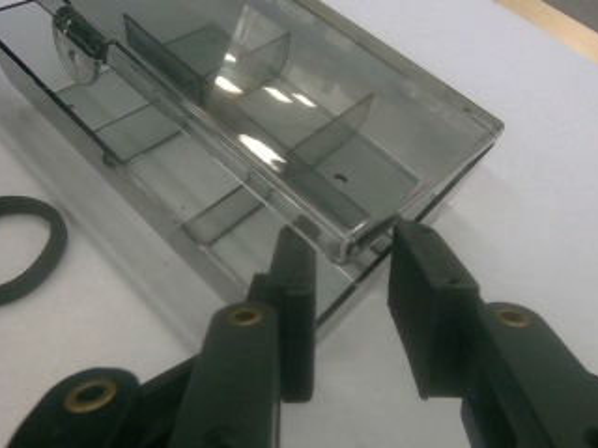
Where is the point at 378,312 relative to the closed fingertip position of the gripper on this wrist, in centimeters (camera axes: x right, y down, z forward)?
(1.9, 3.1, 5.7)

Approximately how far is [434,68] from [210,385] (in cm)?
26.5

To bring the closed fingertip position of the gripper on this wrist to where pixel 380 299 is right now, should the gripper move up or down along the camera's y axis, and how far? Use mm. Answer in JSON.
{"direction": "down", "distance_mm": 26}

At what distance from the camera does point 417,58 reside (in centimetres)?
26.6

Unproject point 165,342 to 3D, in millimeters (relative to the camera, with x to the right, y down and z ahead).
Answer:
(-49, 44, 152)

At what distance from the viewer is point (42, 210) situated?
6.64 inches

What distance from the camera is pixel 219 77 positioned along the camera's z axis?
22.8cm

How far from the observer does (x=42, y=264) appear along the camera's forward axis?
0.16 metres

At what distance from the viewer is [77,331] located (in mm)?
151

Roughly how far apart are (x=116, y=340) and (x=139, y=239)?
0.04m

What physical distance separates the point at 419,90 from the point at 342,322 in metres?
0.11

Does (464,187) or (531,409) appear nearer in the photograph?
(531,409)

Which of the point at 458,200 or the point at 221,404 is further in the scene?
the point at 458,200

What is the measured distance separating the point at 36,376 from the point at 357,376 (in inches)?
4.43

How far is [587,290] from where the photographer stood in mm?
187

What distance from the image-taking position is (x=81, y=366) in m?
0.14

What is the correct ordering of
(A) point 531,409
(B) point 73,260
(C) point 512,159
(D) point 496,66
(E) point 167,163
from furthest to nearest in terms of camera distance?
(D) point 496,66 → (C) point 512,159 → (E) point 167,163 → (B) point 73,260 → (A) point 531,409

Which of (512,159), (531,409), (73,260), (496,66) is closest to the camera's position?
(531,409)

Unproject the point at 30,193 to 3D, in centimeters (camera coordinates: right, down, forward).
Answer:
(-11.4, -1.3, 17.8)

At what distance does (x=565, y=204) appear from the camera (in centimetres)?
21.5

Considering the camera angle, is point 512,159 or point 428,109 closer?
point 428,109

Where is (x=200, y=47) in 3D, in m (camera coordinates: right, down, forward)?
(-0.057, -0.103, 0.238)

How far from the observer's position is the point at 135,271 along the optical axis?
0.542ft

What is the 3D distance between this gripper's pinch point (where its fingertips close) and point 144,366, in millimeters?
89

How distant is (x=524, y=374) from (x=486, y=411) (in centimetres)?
1.2

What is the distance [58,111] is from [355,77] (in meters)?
0.13

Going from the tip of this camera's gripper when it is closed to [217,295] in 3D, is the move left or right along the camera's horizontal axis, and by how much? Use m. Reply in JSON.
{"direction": "left", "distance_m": 0.046}
